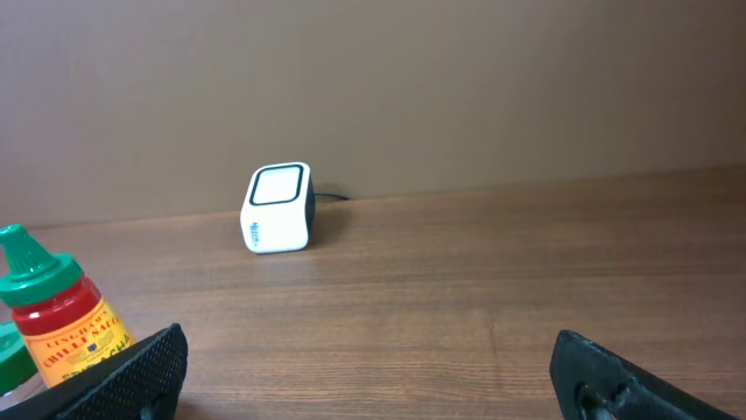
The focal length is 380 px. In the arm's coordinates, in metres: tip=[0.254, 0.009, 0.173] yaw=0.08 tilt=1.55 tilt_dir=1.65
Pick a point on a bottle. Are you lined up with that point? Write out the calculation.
Bottle: at (58, 322)
Going straight down, the gripper lands: below the image
Offset right in the image ≈ -0.200 m
Offset up in the image ≈ 0.105 m
Image right, in the arm's axes = (cos(yaw), sin(yaw)) = (cos(0.08), sin(0.08)) = (0.997, 0.080)
Image up, in the arm's axes = (-sin(yaw), cos(yaw)) = (-0.080, 0.997)
Move = offset right · image right + offset up · image up = -0.200 · (0.997, 0.080) + 0.105 · (-0.080, 0.997) = (-0.208, 0.089) m
Target = tip + move = (0.254, 0.009) + (-0.208, 0.089) = (0.046, 0.098) m
Length of the move = √((-0.208)² + 0.089²) = 0.226 m
Lined up (within 0.02 m)? 0.226 ≥ 0.02, so no
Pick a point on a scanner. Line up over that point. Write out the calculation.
Scanner: at (279, 208)
Going straight down, the gripper lands: below the image
Offset right in the image ≈ -0.139 m
Offset up in the image ≈ 0.383 m
Image right, in the arm's axes = (cos(yaw), sin(yaw)) = (cos(0.08), sin(0.08)) = (0.997, 0.080)
Image up, in the arm's axes = (-sin(yaw), cos(yaw)) = (-0.080, 0.997)
Move = offset right · image right + offset up · image up = -0.139 · (0.997, 0.080) + 0.383 · (-0.080, 0.997) = (-0.169, 0.371) m
Target = tip + move = (0.254, 0.009) + (-0.169, 0.371) = (0.085, 0.380) m
Length of the move = √((-0.169)² + 0.371²) = 0.408 m
Already lined up (within 0.02 m)? 0.408 ≥ 0.02, so no
